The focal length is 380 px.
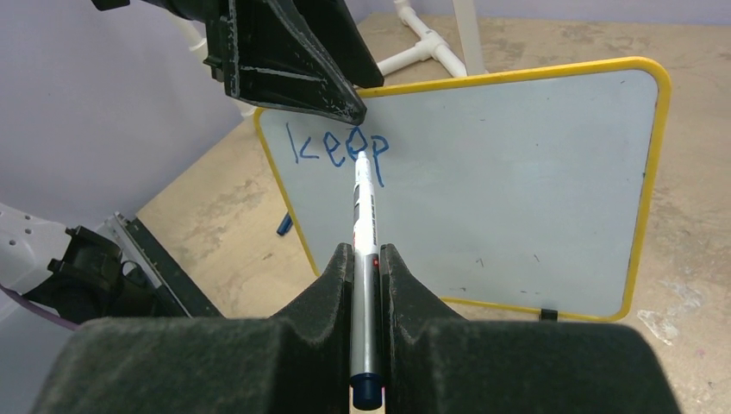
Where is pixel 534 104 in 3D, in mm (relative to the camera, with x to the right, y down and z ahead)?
(100, -66, 230)

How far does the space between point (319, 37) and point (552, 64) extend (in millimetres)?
453

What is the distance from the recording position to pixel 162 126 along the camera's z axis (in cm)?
70.1

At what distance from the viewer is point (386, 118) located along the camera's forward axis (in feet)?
0.898

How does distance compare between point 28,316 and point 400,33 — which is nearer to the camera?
point 28,316

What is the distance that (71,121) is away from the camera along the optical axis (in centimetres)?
60.4

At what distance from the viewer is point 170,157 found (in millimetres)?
731

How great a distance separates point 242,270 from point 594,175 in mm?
429

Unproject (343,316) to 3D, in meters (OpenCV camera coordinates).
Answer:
(-0.007, 0.024, 0.087)

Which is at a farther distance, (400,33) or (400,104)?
(400,33)

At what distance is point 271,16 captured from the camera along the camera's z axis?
0.668 feet

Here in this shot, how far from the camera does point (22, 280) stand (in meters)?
0.369

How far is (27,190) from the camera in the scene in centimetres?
59.7

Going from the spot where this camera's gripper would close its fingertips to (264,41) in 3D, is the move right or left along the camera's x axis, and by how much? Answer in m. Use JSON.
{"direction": "left", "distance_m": 0.061}

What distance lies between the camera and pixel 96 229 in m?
0.689

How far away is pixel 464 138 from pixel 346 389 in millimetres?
208

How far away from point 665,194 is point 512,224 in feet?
0.684

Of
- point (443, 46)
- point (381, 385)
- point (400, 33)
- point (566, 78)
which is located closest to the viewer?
point (381, 385)

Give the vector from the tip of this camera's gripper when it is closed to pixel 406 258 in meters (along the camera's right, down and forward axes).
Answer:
(0.034, 0.017, 0.203)

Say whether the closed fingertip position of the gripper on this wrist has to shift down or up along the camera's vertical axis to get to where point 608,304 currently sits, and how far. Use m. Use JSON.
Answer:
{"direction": "down", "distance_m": 0.049}

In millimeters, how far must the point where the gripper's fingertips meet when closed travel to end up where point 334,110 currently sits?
128

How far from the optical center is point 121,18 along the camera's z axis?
1.970 feet

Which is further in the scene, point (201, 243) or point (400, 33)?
point (400, 33)

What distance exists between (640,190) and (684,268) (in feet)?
0.501

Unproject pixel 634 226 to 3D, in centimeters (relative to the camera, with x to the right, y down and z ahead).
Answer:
(17.9, 1.0, 25.4)

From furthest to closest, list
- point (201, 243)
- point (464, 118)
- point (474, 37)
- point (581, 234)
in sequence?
1. point (201, 243)
2. point (474, 37)
3. point (581, 234)
4. point (464, 118)

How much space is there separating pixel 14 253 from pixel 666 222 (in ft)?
2.077
